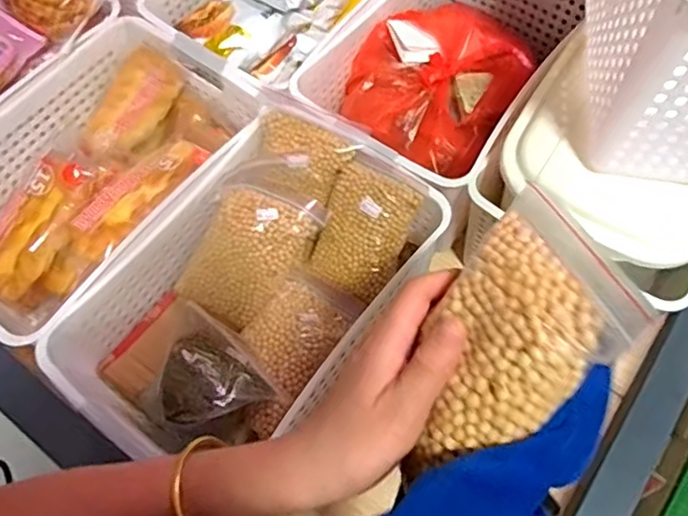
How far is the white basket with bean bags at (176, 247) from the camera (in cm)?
62.9
